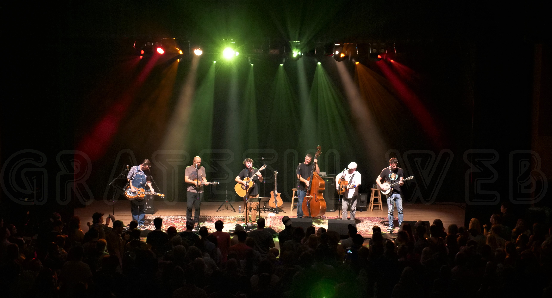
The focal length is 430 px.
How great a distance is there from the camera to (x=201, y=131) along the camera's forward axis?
1463 cm

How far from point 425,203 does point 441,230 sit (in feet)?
27.6

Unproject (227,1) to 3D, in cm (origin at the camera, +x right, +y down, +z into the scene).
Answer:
(-106, -322, 940)

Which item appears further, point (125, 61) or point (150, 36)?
point (125, 61)

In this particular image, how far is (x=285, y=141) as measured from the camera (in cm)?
1479

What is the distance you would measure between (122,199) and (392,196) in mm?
9169

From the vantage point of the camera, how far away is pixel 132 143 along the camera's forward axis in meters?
14.3

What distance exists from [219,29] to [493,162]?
6541 millimetres

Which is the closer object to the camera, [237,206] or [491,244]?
[491,244]

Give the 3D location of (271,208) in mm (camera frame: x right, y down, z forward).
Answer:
(-137, 1861, 13414)

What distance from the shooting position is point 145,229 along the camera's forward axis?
988cm

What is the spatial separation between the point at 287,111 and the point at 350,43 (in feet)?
12.8

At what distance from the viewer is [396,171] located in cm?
1002

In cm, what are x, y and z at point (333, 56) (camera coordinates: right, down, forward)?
(171, -272, 1268)

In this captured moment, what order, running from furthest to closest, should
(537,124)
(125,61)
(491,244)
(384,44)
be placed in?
1. (125,61)
2. (384,44)
3. (537,124)
4. (491,244)

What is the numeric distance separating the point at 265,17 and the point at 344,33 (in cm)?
180

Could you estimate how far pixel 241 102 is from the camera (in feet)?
48.1

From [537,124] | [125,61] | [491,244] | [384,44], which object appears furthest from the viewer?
[125,61]

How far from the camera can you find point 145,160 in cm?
1045

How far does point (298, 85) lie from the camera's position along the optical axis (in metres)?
14.6

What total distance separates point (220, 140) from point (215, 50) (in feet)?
11.8

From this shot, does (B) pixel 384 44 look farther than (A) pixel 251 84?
No

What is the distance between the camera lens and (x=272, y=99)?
1466cm
